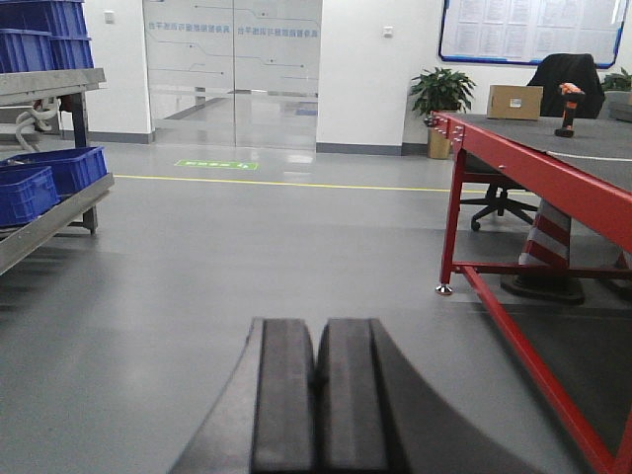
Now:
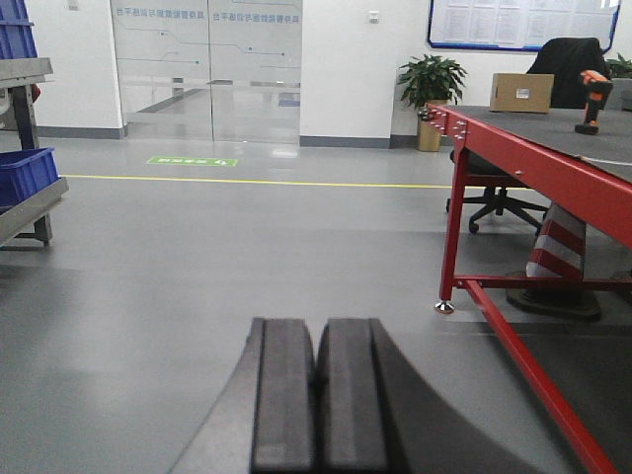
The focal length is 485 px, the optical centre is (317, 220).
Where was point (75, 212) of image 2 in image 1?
[114, 207]
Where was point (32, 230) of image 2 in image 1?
[81, 219]
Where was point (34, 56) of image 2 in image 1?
[91, 67]
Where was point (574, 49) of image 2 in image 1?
[569, 64]
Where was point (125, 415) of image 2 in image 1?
[172, 363]
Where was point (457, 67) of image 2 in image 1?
[466, 80]
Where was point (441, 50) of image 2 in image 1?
[452, 64]
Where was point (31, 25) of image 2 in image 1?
[89, 40]
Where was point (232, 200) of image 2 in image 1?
[254, 199]
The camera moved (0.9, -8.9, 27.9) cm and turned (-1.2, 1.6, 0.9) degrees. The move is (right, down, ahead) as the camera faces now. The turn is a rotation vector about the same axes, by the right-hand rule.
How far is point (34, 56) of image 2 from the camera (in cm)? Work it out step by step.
Same point in image 1: (91, 67)
Lens distortion: small
Without the rotation = (91, 67) rotated by (1.2, -1.6, -0.9) degrees = (70, 57)
Disparity in x = 70 - 34 = 36 px
Pixels from centre = 70 - 317 = -247 px
Depth = (focal length · move right - pixels from centre · move ahead) / disparity = (485 · 0.9 - (-247) · 27.9) / 36 = (436.5 - (-6891.3)) / 36 = 7327.8 / 36 = 203.6 cm
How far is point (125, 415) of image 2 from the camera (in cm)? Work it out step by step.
Same point in image 1: (172, 363)
Lens distortion: small
Without the rotation = (172, 363) rotated by (1.2, -1.6, -0.9) degrees = (160, 356)
Disparity in y = 356 - 415 = -59 px
Pixels from centre = 356 - 220 = 136 px
Depth = (focal length · move down - pixels from centre · move ahead) / disparity = (485 · (-8.9) - 136 · 27.9) / (-59) = (-4316.5 - 3794.4) / (-59) = -8110.9 / (-59) = 137.5 cm
